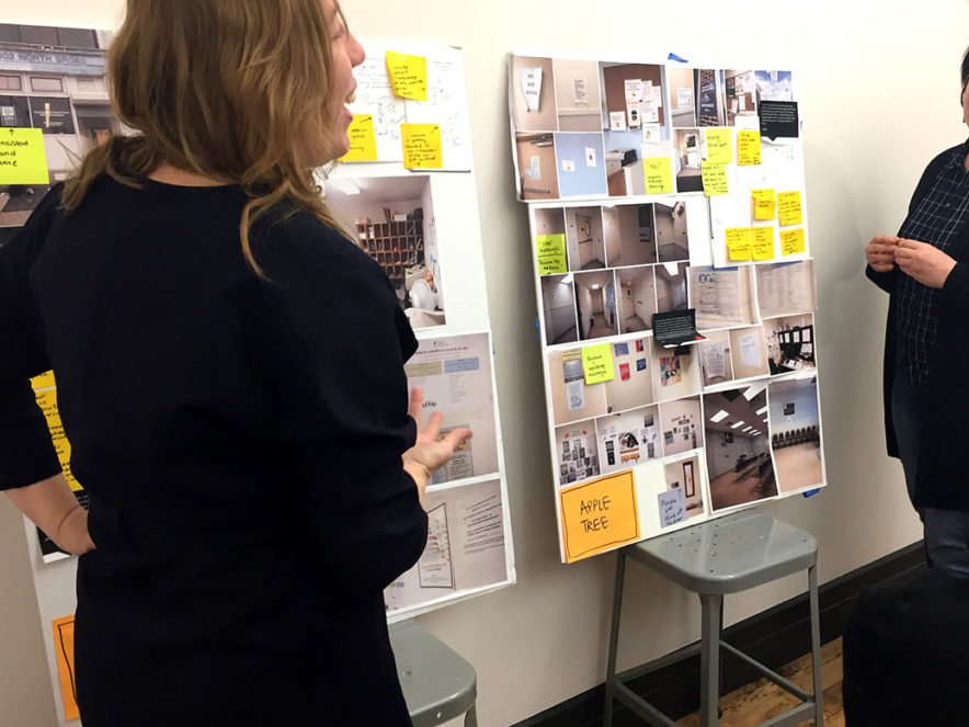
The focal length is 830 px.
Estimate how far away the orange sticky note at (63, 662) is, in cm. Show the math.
Edge pixels: (62, 617), (68, 722)
Real span ≈ 16.2 cm
Span in pixels = √((68 - 62)² + (722 - 617)²) = 105 px
Depth = focal length · real span / span in pixels = 830 · 16.2 / 105 = 128.1 cm
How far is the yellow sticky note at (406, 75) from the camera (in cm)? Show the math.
Edge pixels: (406, 53), (406, 100)
Real span ≈ 8.4 cm
Span in pixels = 100 - 53 = 47 px
Depth = focal length · real span / span in pixels = 830 · 8.4 / 47 = 148.3 cm
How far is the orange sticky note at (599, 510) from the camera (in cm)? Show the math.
Edge pixels: (561, 526), (637, 506)
Real span ≈ 17.1 cm
Span in pixels = √((637 - 561)² + (526 - 506)²) = 79 px
Depth = focal length · real span / span in pixels = 830 · 17.1 / 79 = 179.7 cm
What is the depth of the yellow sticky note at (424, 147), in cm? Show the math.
Edge pixels: (421, 123), (421, 171)
Real span ≈ 8.6 cm
Span in pixels = 171 - 123 = 48 px
Depth = focal length · real span / span in pixels = 830 · 8.6 / 48 = 148.7 cm
